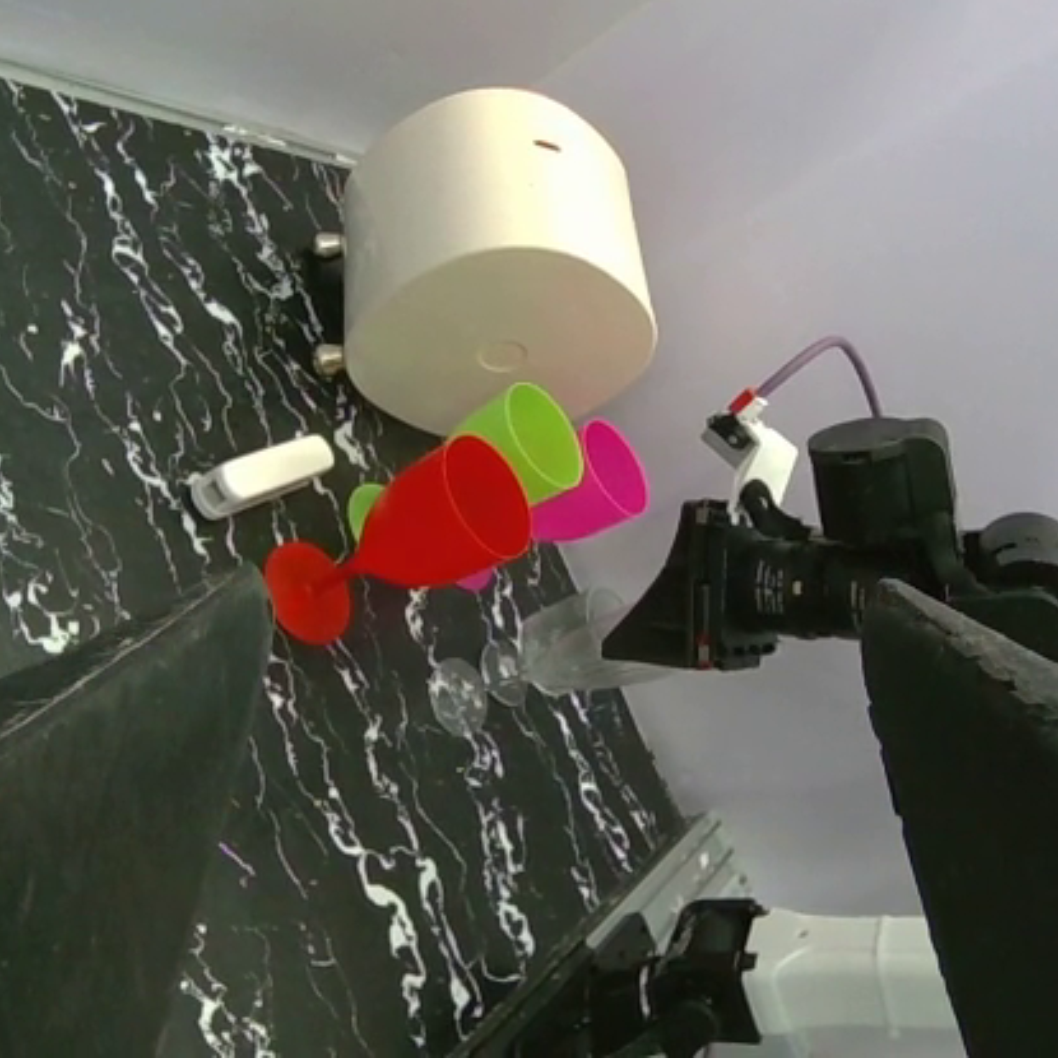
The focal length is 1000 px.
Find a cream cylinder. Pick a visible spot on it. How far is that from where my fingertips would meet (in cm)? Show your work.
Where the fingertips would meet: at (558, 580), depth ≈ 14.9 cm
Cream cylinder: at (495, 268), depth ≈ 69.7 cm
Forward = object depth - fingertip depth = 69.7 - 14.9 = 54.8 cm
Right of the fingertips ≈ -5.0 cm
Down from the fingertips ≈ -14.7 cm
Straight-line distance = √(forward² + right² + down²) = √(54.8² + (-5.0)² + (-14.7)²) = 57.0 cm
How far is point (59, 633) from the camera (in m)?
0.527
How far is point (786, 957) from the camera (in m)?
0.640
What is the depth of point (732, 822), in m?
0.971
